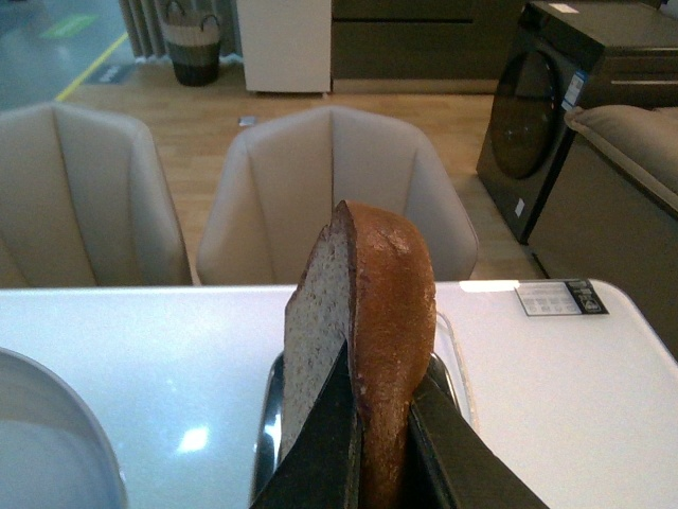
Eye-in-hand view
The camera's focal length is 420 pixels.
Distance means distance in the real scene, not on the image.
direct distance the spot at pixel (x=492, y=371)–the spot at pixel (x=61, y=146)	81.4 cm
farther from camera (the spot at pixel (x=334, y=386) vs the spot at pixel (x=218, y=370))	the spot at pixel (x=218, y=370)
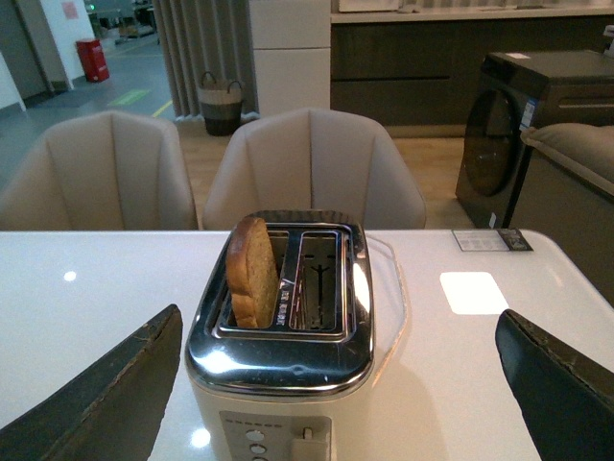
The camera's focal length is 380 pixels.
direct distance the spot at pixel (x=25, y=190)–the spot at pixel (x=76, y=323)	49.2 cm
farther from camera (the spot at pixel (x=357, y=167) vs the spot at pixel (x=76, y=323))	the spot at pixel (x=357, y=167)
